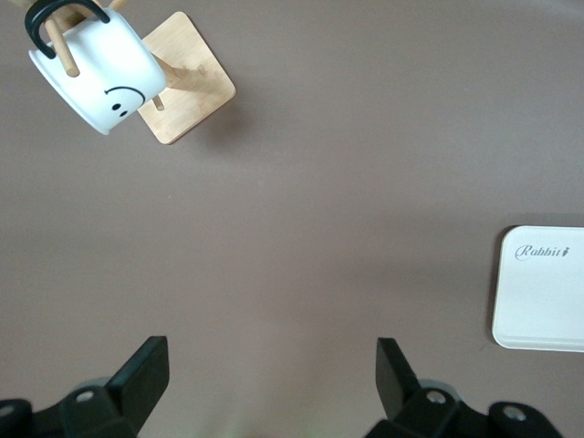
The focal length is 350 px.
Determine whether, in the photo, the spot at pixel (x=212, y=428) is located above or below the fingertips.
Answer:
Below.
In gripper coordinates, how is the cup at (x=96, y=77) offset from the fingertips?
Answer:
Left 17.1 cm / up 18.1 cm / forward 17.1 cm.
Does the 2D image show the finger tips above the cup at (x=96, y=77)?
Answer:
No.
